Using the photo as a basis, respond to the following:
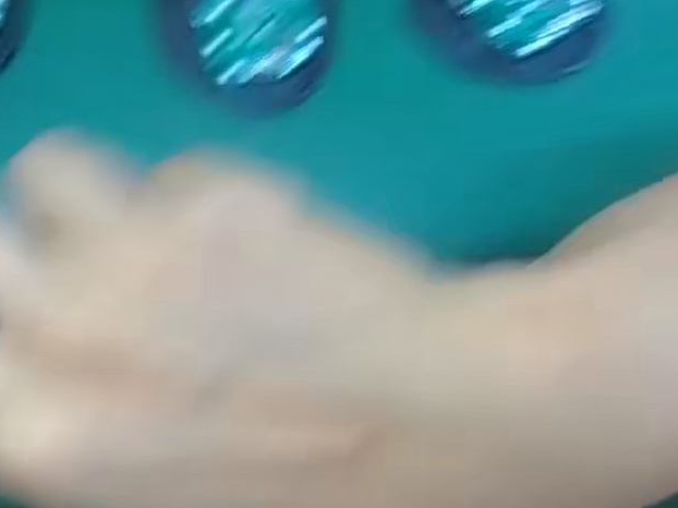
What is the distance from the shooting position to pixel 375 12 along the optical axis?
297 mm

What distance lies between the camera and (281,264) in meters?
0.124

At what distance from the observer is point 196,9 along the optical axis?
28.2 centimetres

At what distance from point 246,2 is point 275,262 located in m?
0.193

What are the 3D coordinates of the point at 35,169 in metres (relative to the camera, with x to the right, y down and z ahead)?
(-0.063, -0.018, 0.139)

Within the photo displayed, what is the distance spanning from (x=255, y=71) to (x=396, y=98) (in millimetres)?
61

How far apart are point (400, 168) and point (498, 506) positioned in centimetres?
18.7

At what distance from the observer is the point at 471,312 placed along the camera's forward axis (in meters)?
0.131

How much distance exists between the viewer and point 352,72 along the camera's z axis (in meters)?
0.295

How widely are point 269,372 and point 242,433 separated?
0.012 m

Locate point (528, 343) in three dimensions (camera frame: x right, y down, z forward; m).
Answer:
(0.032, 0.016, 0.133)

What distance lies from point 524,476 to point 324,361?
0.135 feet

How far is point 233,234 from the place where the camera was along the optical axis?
122mm

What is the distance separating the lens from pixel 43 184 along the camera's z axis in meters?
0.137

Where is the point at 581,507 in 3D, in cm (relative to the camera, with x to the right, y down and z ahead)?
(4.3, 4.5, 13.7)

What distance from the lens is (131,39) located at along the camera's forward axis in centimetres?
27.8

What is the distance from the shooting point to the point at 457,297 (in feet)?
0.433
